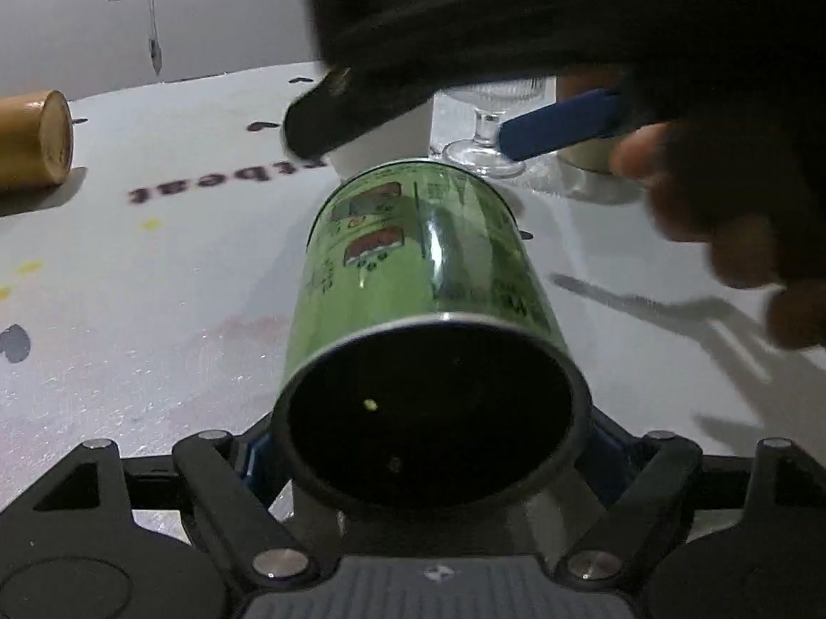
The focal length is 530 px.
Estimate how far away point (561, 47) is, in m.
0.09
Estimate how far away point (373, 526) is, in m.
0.14
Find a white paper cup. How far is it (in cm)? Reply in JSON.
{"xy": [404, 137], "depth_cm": 29.5}
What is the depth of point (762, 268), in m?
0.11
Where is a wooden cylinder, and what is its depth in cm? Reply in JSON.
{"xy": [10, 143], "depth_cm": 25.9}
